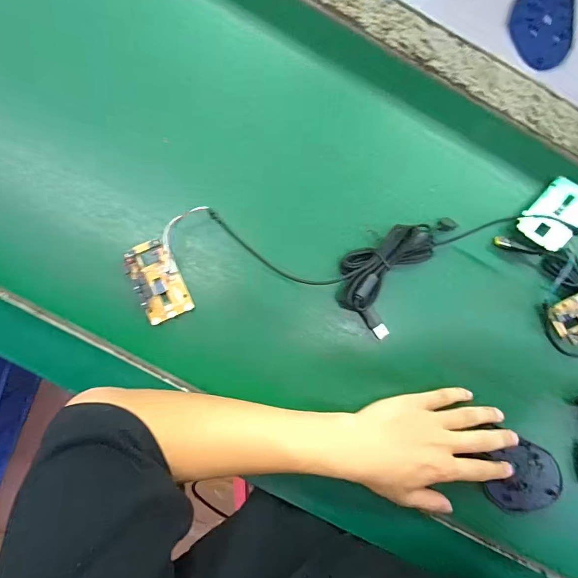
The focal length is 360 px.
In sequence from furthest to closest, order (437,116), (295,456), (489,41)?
(489,41)
(437,116)
(295,456)

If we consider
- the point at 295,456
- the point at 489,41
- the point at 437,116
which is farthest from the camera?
the point at 489,41

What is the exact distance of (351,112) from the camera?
1.326ft

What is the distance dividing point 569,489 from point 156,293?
0.48 m

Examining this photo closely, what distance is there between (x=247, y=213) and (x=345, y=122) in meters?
0.18

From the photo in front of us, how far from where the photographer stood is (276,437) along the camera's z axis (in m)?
0.33

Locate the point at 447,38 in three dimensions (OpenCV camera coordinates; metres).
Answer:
(0.170, -0.268, 0.396)

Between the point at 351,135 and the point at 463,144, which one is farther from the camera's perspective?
the point at 351,135

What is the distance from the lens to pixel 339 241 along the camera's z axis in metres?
0.46

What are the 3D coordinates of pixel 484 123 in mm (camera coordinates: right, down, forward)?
(202, -172, 381)

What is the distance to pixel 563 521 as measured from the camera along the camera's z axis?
0.37 meters

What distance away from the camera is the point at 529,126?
0.40 meters

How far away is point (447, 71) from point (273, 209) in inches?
9.81

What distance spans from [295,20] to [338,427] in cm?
42.2

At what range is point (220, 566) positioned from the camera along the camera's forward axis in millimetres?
229

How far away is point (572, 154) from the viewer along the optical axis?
15.91 inches

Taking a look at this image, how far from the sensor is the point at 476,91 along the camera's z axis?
39.4 centimetres

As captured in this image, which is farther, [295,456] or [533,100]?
[533,100]

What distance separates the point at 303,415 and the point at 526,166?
1.171 feet

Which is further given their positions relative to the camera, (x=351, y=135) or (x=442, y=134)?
(x=351, y=135)

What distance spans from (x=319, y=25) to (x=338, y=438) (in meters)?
0.42

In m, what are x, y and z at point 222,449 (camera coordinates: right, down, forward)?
(-0.060, 0.145, 0.317)

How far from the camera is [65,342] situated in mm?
388
